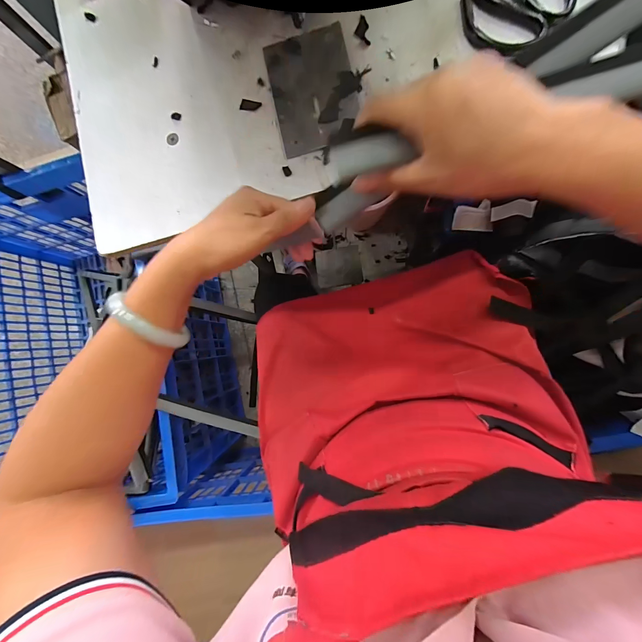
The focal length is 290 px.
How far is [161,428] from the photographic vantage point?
0.63 metres

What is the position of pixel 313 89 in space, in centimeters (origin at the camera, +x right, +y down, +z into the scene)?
(-0.8, -26.4, 32.9)

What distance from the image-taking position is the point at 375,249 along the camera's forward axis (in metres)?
0.99

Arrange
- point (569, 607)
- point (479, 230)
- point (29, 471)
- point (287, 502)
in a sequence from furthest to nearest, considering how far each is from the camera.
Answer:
point (479, 230) → point (287, 502) → point (29, 471) → point (569, 607)

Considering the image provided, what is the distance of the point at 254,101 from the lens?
34.1cm

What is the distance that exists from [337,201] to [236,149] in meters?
0.18

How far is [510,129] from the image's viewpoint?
169mm

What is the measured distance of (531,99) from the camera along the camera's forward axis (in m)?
0.17

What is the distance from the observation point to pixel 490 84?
0.550 ft

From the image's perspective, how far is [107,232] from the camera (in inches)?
13.85

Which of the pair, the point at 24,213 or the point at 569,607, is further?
the point at 24,213

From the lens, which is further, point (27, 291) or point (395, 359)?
point (27, 291)

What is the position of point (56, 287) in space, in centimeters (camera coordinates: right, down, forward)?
(-98.2, -12.6, 107.3)

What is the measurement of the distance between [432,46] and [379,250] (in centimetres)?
68.4

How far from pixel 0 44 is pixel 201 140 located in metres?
1.87

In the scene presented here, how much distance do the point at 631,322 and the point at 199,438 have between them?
892 mm

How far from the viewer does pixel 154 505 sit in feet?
1.92

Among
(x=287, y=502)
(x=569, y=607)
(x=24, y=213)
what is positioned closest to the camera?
(x=569, y=607)

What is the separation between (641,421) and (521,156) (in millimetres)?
619

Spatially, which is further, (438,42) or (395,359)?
(395,359)

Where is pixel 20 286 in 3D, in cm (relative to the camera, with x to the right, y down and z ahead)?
(-99.6, -11.4, 95.8)

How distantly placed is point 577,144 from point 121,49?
0.52 m

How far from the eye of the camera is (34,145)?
1.21 metres
